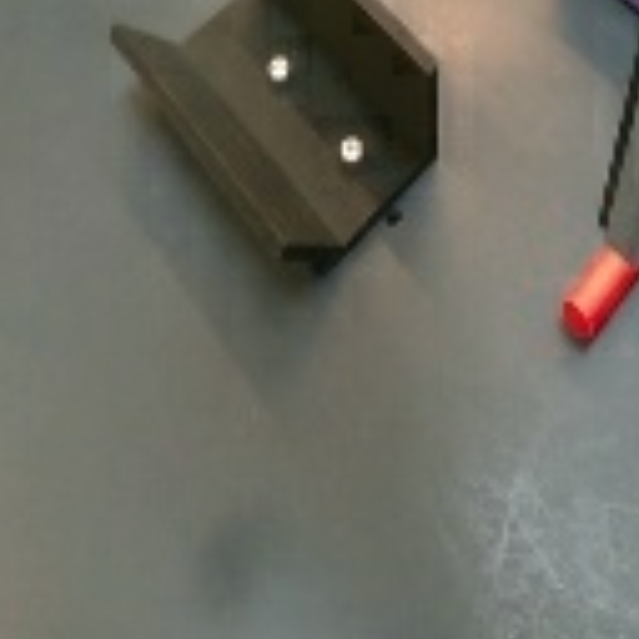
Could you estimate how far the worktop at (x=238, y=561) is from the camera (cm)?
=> 29.9
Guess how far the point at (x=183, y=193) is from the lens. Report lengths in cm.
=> 35.8
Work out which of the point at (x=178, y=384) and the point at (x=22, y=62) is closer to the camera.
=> point at (x=178, y=384)
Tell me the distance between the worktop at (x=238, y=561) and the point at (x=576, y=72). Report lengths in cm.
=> 22.3
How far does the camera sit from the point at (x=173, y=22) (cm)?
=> 39.6
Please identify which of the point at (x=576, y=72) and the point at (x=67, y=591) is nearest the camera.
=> point at (x=67, y=591)
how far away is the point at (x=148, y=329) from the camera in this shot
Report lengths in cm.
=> 33.6
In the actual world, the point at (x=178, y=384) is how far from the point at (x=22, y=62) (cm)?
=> 16.2
